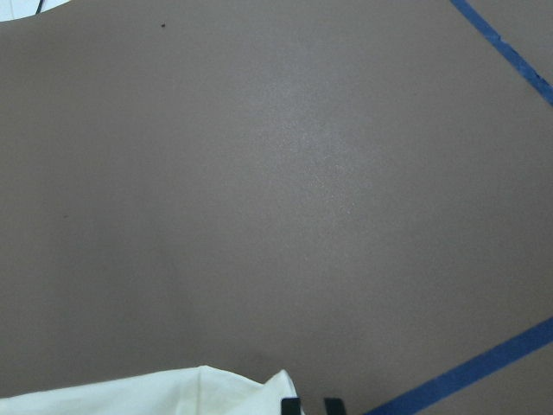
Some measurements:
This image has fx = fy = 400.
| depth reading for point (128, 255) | 0.250 metres. |
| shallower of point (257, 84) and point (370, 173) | Point (370, 173). |
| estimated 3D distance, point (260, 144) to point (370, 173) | 0.076 metres. |
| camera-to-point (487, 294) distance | 0.216 metres. |
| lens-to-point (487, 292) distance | 0.217 metres. |
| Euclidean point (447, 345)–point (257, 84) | 0.212 metres. |
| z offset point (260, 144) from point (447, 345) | 0.065 metres. |
